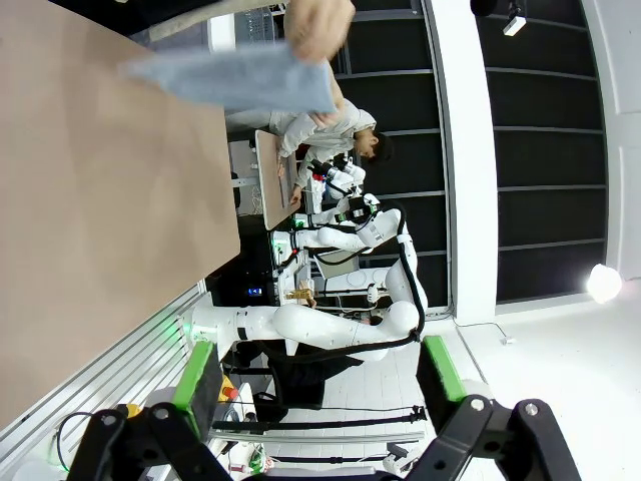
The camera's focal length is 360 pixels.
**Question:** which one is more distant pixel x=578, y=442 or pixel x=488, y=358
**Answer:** pixel x=488, y=358

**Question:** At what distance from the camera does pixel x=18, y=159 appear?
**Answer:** 0.36 meters

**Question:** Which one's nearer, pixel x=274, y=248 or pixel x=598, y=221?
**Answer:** pixel x=274, y=248

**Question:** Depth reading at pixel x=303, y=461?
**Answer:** 1.59 meters

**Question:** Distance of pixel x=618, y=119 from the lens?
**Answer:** 3.88 meters

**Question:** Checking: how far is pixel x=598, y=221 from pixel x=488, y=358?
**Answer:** 3.06 meters

